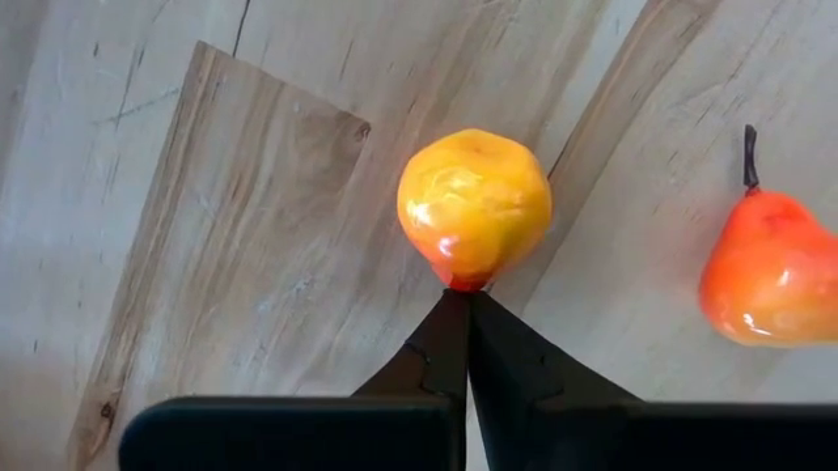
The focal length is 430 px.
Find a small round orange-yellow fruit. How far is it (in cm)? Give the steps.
Location: (475, 203)
Edges: (415, 245), (534, 158)
Size in the image = √((534 - 415)² + (245 - 158)²) = 147 px
Real size ≈ 3.2 cm
Depth = focal length × real size / size in the image = 430 × 3.2 / 147 = 9.4 cm
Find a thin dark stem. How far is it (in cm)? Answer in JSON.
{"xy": [752, 181], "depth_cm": 10.1}
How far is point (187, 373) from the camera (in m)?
0.110
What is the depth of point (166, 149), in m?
0.094
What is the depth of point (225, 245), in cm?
10.1
